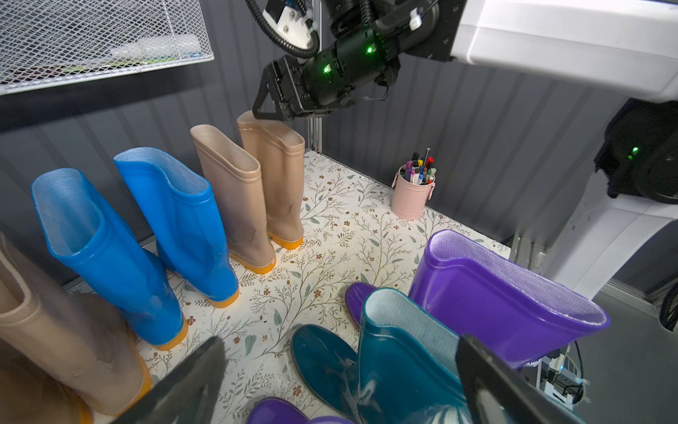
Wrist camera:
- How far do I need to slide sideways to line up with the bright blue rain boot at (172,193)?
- Left 208mm.
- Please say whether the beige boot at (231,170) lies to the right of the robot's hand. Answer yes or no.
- No.
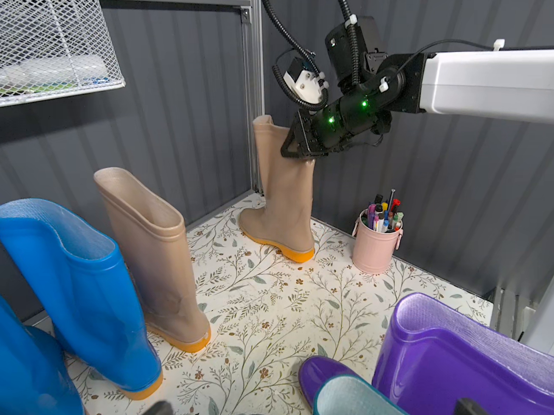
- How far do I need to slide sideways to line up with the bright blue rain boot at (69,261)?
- Left 235mm.
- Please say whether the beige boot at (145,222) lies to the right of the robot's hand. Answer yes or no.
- No.
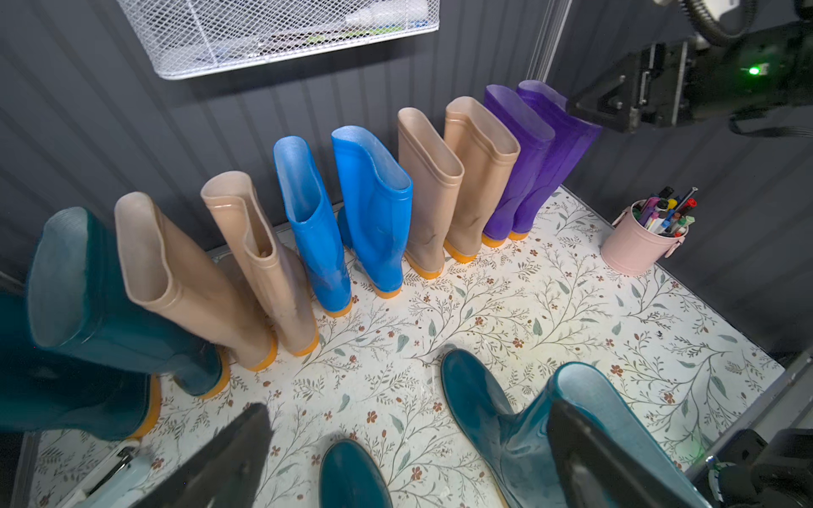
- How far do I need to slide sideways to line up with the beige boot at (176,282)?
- Left 223mm.
